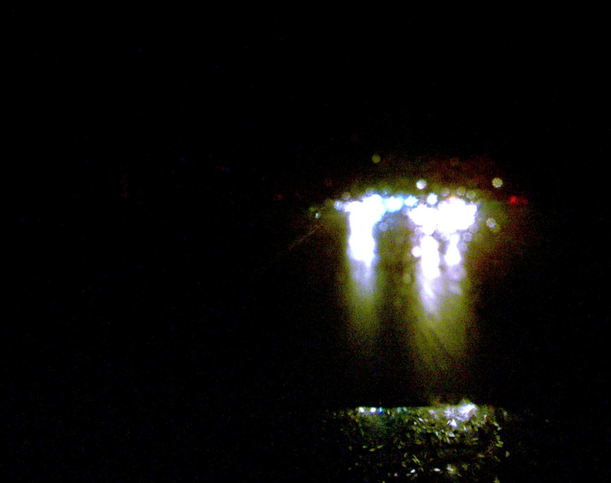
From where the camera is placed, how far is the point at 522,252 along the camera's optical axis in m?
12.0

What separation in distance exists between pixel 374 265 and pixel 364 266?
1.32 ft

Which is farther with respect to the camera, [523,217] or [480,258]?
[523,217]

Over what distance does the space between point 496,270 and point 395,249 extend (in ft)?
13.0

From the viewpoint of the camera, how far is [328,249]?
1349 cm

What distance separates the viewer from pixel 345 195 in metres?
78.1

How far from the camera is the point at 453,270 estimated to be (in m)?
8.99

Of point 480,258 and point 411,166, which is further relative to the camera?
point 480,258

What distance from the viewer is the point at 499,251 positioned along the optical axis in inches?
490

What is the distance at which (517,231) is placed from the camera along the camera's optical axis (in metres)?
20.8

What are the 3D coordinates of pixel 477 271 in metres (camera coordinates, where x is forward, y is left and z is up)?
(8.95, -3.88, -0.70)

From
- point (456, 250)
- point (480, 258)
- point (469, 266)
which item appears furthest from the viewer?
point (456, 250)

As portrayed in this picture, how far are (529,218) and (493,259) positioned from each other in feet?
48.4

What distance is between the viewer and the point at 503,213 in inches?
1084

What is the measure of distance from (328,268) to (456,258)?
12.5 feet

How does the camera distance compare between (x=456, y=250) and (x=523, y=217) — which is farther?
(x=523, y=217)

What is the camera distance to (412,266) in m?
9.55

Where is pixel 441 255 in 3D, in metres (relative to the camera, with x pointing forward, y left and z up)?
(11.58, -3.96, -0.44)

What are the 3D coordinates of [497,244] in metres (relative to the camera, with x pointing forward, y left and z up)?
(14.60, -7.15, -0.14)

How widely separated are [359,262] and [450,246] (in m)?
5.10

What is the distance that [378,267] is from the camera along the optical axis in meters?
9.55

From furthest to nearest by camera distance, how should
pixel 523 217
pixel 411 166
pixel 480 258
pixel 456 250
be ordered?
pixel 523 217
pixel 456 250
pixel 480 258
pixel 411 166

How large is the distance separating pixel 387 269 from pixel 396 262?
1.06 metres
